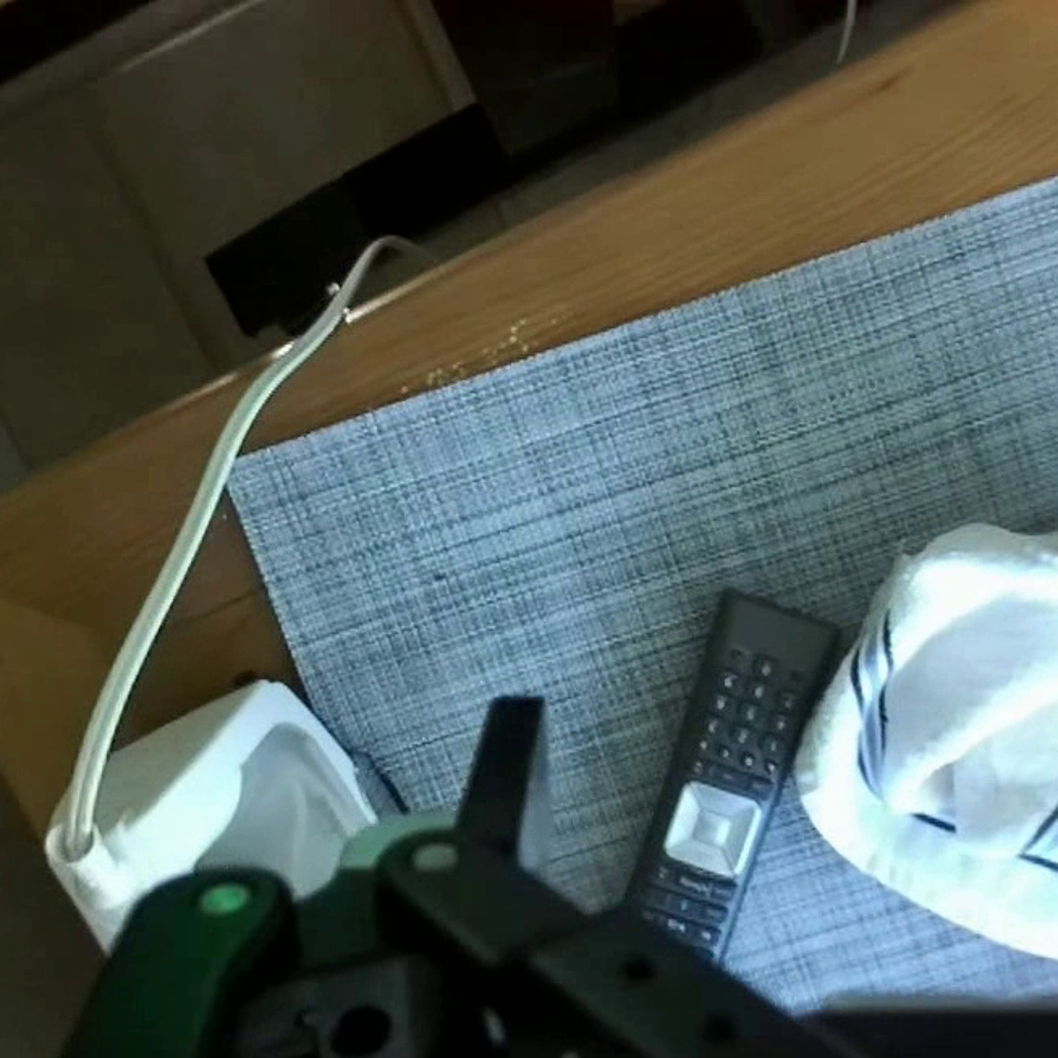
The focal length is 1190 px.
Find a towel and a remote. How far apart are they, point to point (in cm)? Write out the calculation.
Towel: at (997, 733), depth: about 46.4 cm
Remote: at (774, 644), depth: about 48.3 cm
Gap across the image: about 9.2 cm
Depth gap = 48.3 - 46.4 = 1.9 cm
Total distance = sqrt(gap across the image^2 + depth gap^2) = sqrt(9.2^2 + 1.9^2) = 9.4 cm
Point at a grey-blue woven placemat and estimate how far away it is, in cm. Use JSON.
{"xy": [939, 382], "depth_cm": 49.3}
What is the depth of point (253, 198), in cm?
112.4
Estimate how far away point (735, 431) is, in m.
0.497
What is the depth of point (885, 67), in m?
0.480
